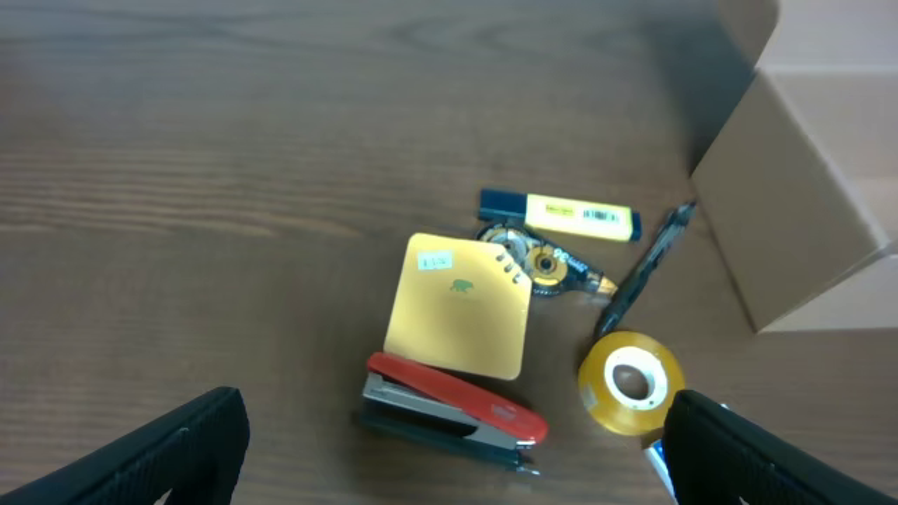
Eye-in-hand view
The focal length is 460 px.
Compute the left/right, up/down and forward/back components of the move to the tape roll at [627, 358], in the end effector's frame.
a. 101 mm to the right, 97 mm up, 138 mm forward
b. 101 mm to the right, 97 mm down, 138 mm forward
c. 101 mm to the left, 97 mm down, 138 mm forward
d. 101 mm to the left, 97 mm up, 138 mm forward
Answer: b.
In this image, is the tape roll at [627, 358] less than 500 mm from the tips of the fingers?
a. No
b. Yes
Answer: b.
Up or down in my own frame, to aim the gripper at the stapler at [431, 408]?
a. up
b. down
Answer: b.
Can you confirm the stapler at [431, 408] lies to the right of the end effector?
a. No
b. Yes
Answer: a.
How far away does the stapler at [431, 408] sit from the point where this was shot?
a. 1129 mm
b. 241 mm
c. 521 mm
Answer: b.
